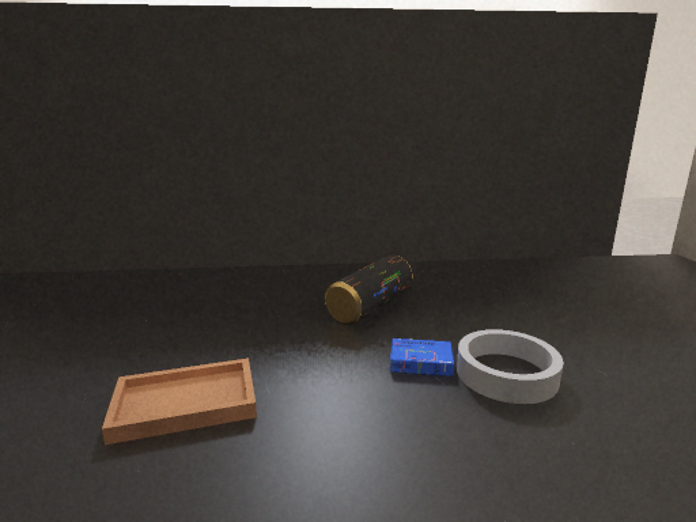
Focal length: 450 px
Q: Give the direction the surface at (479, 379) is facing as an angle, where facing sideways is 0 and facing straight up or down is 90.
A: 0°.
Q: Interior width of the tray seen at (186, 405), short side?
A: 2.4 in.
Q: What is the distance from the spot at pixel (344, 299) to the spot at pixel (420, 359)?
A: 4.9 in.
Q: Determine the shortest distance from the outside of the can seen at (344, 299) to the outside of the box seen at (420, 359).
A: 2.2 in.
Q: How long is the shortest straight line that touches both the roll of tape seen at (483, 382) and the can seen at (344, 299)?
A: 4.7 in.
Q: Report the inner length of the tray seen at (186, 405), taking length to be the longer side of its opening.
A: 4.0 in.
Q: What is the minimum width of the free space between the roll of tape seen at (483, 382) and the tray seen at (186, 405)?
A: 7.5 in.
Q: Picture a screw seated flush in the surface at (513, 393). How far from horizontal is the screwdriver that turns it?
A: 0°.
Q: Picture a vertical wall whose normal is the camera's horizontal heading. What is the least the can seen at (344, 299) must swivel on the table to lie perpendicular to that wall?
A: 35°.
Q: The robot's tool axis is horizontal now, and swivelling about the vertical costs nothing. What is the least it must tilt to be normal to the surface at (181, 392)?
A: 90°.
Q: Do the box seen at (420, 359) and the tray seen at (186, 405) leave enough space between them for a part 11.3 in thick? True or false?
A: False.
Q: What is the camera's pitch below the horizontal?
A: 18°.
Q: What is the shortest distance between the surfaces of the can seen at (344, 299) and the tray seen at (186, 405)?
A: 5.2 in.
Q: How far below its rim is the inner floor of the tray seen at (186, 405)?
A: 0.3 in.
